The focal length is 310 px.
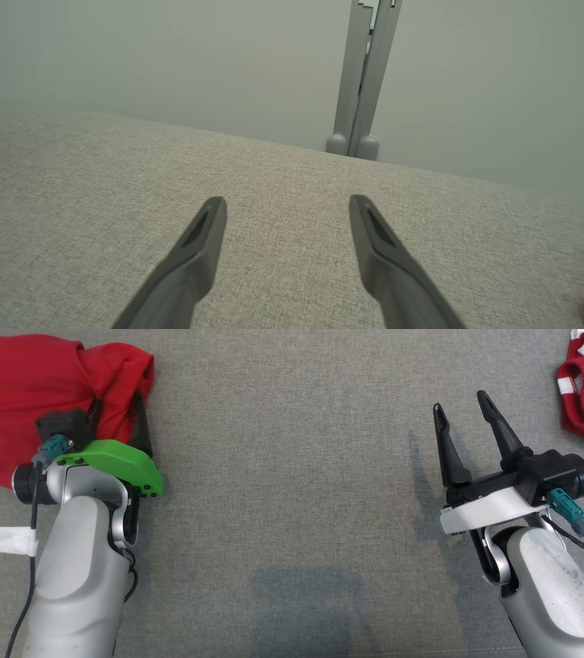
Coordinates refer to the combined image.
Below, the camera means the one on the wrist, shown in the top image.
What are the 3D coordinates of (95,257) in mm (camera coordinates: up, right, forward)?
(-54, -115, 172)

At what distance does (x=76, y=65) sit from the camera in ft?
1.937

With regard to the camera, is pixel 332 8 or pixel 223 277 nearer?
pixel 223 277

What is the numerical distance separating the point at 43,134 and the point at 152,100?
33.6cm

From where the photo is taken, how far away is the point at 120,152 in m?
0.270

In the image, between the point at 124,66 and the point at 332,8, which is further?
the point at 124,66

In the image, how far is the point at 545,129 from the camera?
19.65 inches

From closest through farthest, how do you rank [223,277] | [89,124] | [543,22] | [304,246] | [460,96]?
[223,277] < [304,246] < [89,124] < [543,22] < [460,96]

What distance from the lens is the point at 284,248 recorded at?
192mm

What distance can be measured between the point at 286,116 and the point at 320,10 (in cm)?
18.1

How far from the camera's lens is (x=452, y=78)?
0.495 m

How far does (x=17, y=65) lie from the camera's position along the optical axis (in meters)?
0.611

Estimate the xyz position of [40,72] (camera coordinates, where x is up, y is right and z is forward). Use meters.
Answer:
(0.190, -0.518, 0.612)

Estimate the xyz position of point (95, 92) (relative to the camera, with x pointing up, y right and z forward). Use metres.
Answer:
(0.149, -0.398, 0.616)

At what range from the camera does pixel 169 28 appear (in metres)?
0.528

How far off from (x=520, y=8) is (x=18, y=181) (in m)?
0.588

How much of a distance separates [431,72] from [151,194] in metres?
0.452

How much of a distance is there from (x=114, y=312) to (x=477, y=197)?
0.274 m

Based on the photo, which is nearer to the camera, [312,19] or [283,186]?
[283,186]

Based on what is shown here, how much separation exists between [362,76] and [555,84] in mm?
272

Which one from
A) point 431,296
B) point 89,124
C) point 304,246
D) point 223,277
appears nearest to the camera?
point 431,296

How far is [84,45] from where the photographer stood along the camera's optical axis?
567mm

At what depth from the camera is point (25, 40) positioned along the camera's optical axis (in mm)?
580
